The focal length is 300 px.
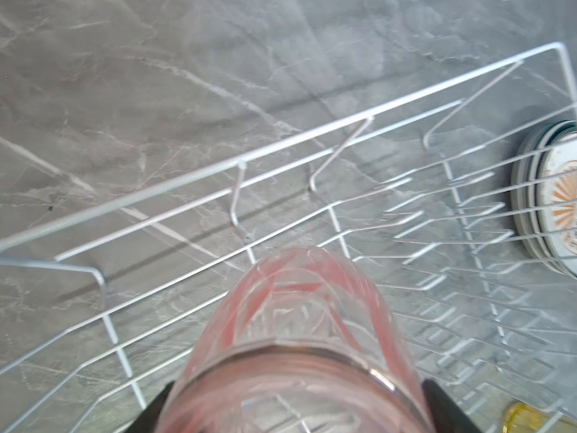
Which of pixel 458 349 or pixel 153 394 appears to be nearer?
pixel 153 394

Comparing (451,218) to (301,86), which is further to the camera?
(451,218)

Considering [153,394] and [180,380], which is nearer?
[180,380]

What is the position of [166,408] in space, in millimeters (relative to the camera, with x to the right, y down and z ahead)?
(-31, 46, 77)

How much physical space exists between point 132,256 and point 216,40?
18.9cm

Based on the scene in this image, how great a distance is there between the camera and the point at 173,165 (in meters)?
0.257

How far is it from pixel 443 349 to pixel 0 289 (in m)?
0.404

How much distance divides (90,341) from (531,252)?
1.520ft

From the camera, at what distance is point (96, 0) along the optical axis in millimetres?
250

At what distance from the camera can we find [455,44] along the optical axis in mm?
358

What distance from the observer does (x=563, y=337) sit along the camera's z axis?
38.5cm

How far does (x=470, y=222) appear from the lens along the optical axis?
348 mm

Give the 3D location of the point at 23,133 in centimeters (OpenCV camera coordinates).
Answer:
(-19.3, -5.6, 22.9)

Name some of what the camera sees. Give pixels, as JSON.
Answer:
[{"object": "dish rack", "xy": [237, 165]}, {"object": "pink tumbler", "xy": [291, 318]}]

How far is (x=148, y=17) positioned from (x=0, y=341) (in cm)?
25.5

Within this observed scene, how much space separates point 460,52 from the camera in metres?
0.360

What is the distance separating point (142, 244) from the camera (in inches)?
9.70

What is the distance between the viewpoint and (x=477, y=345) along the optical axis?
0.341m
